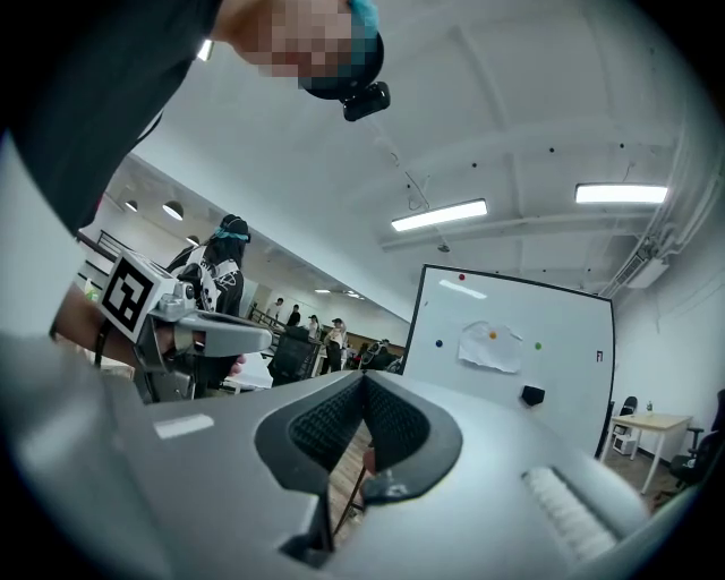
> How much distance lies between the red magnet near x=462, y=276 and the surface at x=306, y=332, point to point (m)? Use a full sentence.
The straight-line distance between the red magnet near x=462, y=276 and the surface at x=306, y=332 is 2.1 meters.
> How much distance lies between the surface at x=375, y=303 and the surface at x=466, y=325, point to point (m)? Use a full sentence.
The straight-line distance between the surface at x=375, y=303 and the surface at x=466, y=325 is 4.2 meters.
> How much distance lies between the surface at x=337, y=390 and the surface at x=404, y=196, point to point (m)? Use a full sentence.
The straight-line distance between the surface at x=337, y=390 and the surface at x=404, y=196 is 3.3 meters.
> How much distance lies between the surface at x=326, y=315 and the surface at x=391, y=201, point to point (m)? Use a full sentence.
The straight-line distance between the surface at x=326, y=315 and the surface at x=391, y=201 is 3.7 meters.
